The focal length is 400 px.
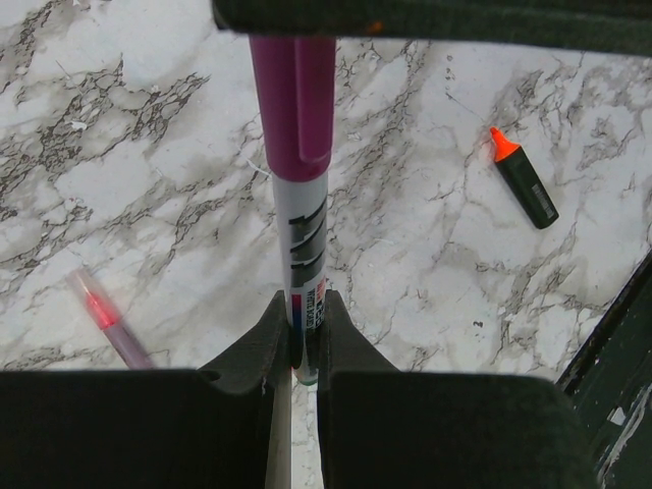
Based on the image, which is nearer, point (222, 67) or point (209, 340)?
point (209, 340)

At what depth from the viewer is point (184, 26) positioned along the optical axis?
0.935 ft

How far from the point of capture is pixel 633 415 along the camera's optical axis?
365mm

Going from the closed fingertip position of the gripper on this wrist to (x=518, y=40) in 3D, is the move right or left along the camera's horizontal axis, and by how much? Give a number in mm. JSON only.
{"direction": "right", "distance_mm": 28}

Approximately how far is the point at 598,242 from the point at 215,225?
0.349 metres

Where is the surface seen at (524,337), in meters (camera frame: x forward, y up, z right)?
(0.341, -0.076, 0.167)

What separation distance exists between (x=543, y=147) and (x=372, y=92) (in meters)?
0.173

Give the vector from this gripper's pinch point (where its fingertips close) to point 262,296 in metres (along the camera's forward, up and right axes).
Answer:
(0.133, -0.015, -0.041)

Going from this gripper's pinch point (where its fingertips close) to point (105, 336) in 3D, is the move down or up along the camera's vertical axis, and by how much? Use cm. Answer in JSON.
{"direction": "down", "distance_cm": 3.7}

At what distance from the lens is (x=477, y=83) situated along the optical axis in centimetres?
35.3

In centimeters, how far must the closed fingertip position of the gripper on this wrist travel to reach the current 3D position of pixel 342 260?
15.4

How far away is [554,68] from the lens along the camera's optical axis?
0.381m

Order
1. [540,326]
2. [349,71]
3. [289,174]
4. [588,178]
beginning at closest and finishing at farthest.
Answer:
[289,174] → [349,71] → [540,326] → [588,178]

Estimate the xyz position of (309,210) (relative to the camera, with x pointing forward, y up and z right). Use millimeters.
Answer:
(73, 7, -4)

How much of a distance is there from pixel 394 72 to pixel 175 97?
0.175 m

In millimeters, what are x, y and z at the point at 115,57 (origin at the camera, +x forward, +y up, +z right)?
(270, 131, -146)

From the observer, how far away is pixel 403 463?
3.0 cm

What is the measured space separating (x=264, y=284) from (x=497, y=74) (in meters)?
0.282

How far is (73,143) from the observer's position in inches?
10.12

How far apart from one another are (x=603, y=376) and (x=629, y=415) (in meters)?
0.044

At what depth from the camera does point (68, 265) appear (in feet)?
0.819

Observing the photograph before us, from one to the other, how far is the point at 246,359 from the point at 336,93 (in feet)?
0.894

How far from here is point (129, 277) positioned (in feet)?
0.850

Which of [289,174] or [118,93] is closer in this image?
[289,174]

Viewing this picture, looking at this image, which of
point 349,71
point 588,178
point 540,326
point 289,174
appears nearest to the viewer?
point 289,174

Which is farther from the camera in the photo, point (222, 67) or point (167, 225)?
point (222, 67)

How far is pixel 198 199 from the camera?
27.6cm
